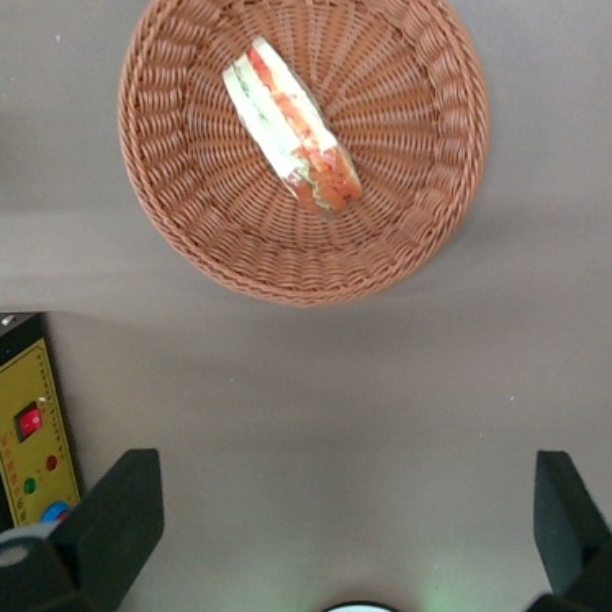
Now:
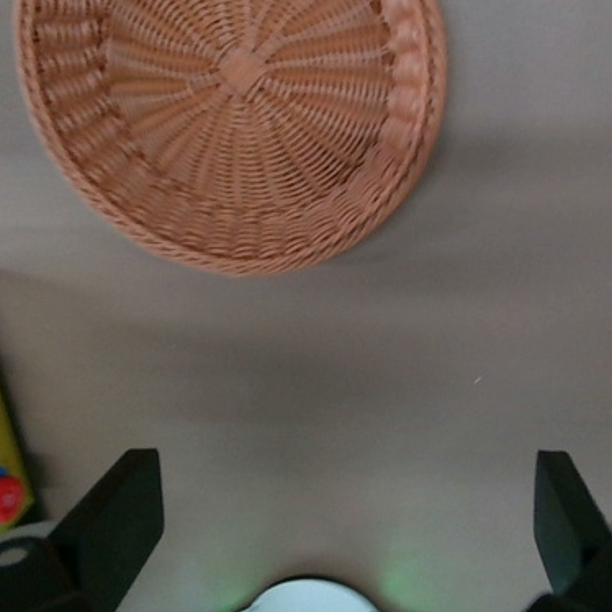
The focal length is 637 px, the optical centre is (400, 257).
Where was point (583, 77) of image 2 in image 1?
[596, 127]
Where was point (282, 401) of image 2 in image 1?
[333, 427]
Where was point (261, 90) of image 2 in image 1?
hidden
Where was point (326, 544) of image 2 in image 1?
[372, 568]
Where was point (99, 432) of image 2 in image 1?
hidden
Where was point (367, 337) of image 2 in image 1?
[412, 363]
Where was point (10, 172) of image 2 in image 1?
[90, 223]
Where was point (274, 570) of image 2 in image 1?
[321, 598]
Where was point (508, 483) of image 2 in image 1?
hidden
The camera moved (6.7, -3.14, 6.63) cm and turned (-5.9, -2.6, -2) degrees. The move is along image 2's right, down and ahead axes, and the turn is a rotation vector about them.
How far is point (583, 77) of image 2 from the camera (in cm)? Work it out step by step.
Same point in image 1: (596, 127)
Lens distortion: small
With the camera's turn undone = (596, 127) rotated by (5.9, 2.6, 2) degrees = (640, 62)
Shift in x = 640 − 583 = 57 px
Pixels from centre = 640 − 400 = 240 px
Depth = (focal length × move right − pixels from centre × move ahead) / shift = (637 × 6.7 − 240 × 6.63) / 57 = (4267.9 − 1591.2) / 57 = 2676.7 / 57 = 47.0 cm
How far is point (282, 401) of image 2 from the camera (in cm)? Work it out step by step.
Same point in image 1: (333, 427)
Lens distortion: small
With the camera's turn undone = (333, 427) rotated by (5.9, 2.6, 2) degrees = (359, 356)
Shift in x = 359 − 282 = 77 px
Pixels from centre = 359 − 400 = -41 px
Depth = (focal length × move right − pixels from centre × move ahead) / shift = (637 × 6.7 − (-41) × 6.63) / 77 = (4267.9 − (-271.83)) / 77 = 4539.73 / 77 = 59.0 cm
